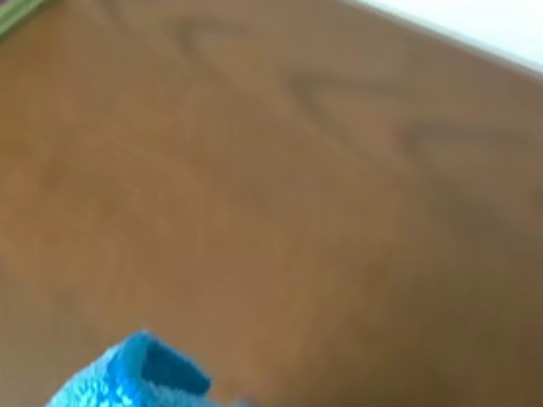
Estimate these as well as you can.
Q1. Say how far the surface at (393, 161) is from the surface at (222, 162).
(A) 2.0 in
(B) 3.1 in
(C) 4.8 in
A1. C

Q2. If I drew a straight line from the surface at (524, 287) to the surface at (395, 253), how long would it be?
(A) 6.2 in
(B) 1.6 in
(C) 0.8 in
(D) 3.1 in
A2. D

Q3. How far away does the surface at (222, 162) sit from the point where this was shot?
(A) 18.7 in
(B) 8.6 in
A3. A

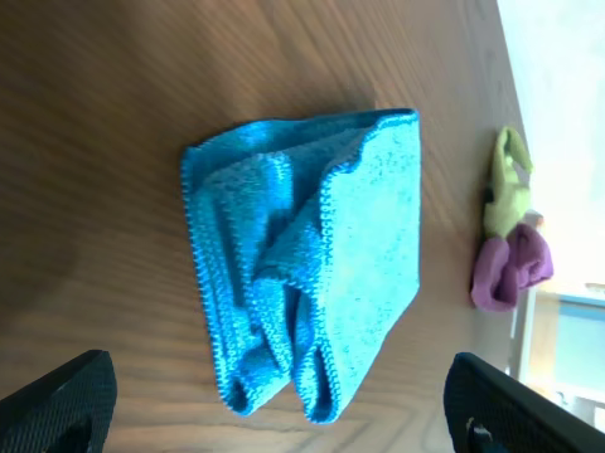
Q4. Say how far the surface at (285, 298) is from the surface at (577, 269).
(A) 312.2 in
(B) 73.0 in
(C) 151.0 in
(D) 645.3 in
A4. B

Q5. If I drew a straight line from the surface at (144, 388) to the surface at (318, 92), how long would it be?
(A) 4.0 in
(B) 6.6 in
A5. B

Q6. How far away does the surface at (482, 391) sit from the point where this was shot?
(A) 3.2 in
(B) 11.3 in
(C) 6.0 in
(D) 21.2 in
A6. A

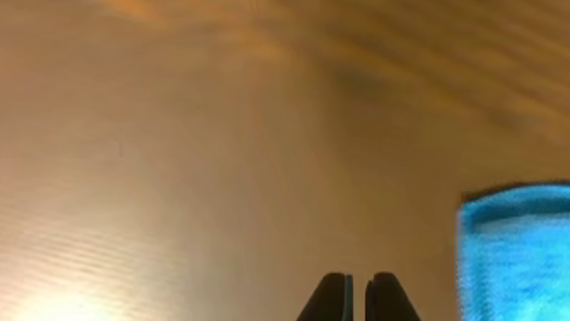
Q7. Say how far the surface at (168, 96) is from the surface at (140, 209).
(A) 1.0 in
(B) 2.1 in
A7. B

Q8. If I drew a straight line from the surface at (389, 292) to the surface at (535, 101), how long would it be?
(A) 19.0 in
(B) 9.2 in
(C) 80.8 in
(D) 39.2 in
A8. B

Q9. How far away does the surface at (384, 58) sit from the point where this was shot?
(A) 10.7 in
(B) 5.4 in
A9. A

